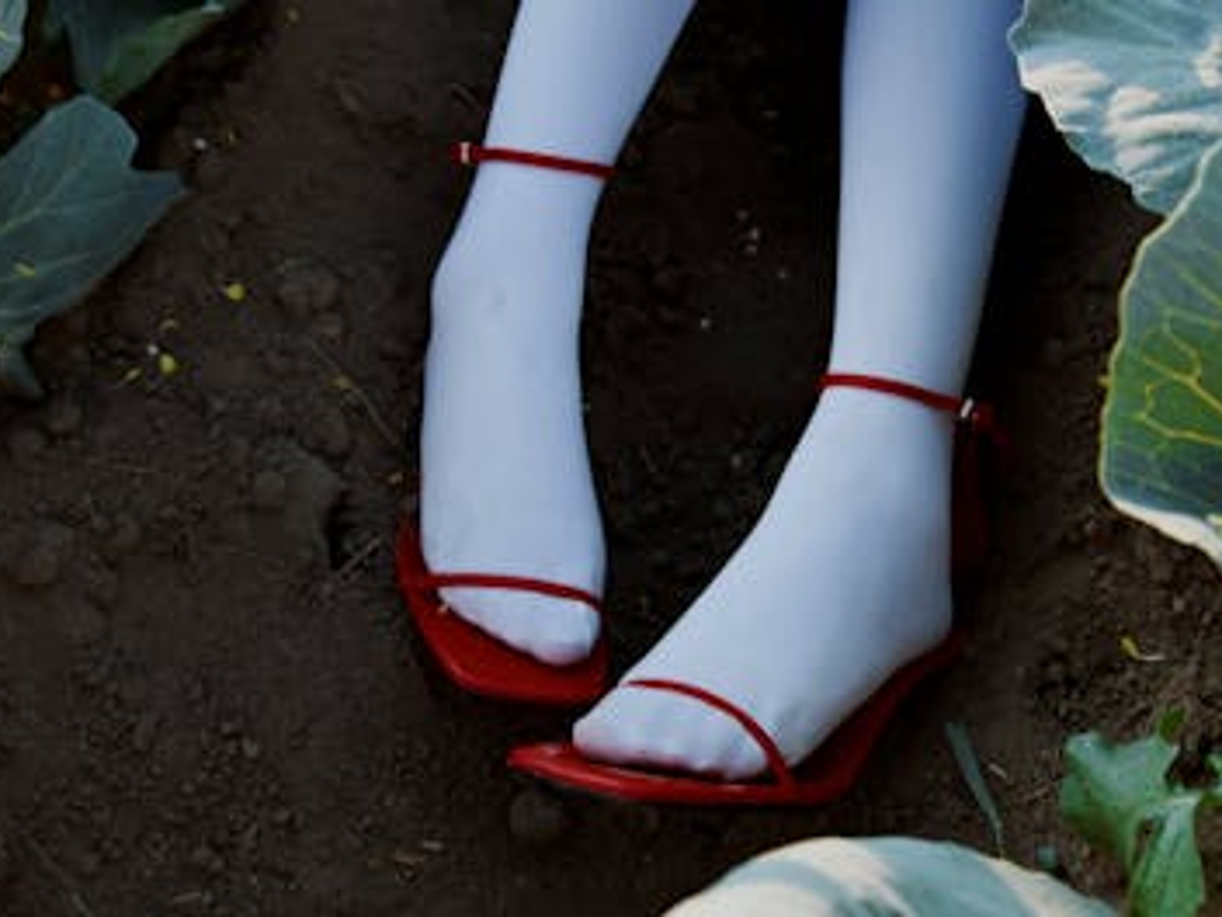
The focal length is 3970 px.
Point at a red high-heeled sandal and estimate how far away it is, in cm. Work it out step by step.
Position in the image: (425, 588)
Edges: (494, 692), (508, 151)
Apparent size = sqrt((508 - 494)^2 + (692 - 151)^2) = 541 px
True size: about 24.6 cm
Depth = focal length * true size / apparent size = 3970 * 24.6 / 541 = 180.5 cm
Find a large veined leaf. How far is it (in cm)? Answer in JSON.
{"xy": [46, 224], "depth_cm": 180.4}
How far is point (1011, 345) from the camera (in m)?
1.904
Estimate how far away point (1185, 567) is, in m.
1.776
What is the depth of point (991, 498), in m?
1.875
